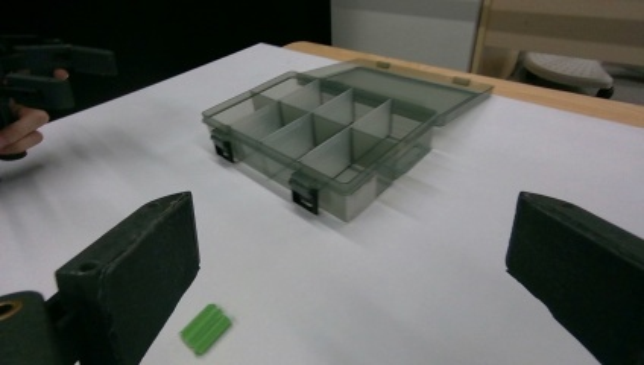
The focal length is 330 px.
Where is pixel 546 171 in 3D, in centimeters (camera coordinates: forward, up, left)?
(27.6, 0.9, -18.9)

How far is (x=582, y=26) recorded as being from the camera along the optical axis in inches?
43.09

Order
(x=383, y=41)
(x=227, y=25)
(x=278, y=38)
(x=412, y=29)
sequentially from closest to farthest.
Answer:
(x=227, y=25), (x=278, y=38), (x=412, y=29), (x=383, y=41)

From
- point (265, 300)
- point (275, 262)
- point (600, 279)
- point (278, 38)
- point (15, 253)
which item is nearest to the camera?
point (600, 279)

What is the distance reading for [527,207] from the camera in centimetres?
8.3

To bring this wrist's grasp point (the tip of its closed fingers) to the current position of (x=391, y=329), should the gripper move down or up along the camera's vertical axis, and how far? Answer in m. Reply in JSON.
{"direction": "down", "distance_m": 0.077}

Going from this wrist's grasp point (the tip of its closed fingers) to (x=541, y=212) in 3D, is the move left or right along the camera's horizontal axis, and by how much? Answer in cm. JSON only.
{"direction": "right", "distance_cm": 4.4}

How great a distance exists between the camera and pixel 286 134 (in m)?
0.30

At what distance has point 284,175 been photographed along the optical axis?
11.03 inches

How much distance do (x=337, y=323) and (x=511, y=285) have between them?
10.7cm

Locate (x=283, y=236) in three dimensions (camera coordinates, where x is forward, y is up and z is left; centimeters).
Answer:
(25.1, -4.1, 2.9)

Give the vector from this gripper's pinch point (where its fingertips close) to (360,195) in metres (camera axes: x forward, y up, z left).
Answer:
(0.136, -0.003, -0.021)

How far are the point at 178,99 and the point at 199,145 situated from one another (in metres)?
0.15

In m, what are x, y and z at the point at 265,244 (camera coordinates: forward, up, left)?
(0.247, -0.046, 0.042)

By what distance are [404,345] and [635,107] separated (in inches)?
14.65

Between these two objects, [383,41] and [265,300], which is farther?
[383,41]

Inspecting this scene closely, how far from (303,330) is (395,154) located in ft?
0.47

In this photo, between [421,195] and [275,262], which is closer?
[275,262]

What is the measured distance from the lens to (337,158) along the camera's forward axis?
0.29 meters

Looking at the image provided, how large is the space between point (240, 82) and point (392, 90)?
0.760 feet

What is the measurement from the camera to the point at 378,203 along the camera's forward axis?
0.27m

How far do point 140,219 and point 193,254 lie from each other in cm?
1.9

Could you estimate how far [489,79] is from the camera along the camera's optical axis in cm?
46.8

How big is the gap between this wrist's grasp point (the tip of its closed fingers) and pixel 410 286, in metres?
0.12

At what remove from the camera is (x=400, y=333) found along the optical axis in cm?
18.4

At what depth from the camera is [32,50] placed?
307 millimetres
